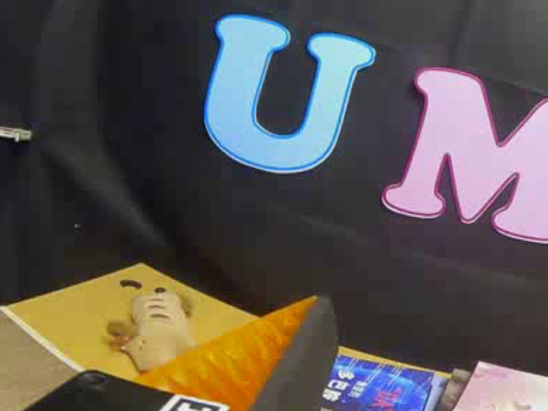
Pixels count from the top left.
What's the depth to the blue book located at (379,396)? Round it.
The distance from the camera to the blue book located at (379,396) comes out to 24 inches.
camera to pixel (230,103) distance pls
Round it.
Pixel (230,103) appears at a camera distance of 37 inches.
How much distance separates the camera from pixel (371,290)? Round it.
The camera sees pixel (371,290) at a depth of 35 inches.
What distance is pixel (141,20) from the camera at? Round it.
The estimated depth of pixel (141,20) from the camera is 40 inches.
Please report the distance between the lens and pixel (182,277). Round it.
Pixel (182,277) lies at roughly 44 inches from the camera.
Find the depth of pixel (524,351). Round it.
Pixel (524,351) is at a depth of 31 inches.
Pixel (524,351) to the blue book located at (379,396), how far? Round it.
The Euclidean distance from pixel (524,351) to the blue book located at (379,396) measures 15 inches.
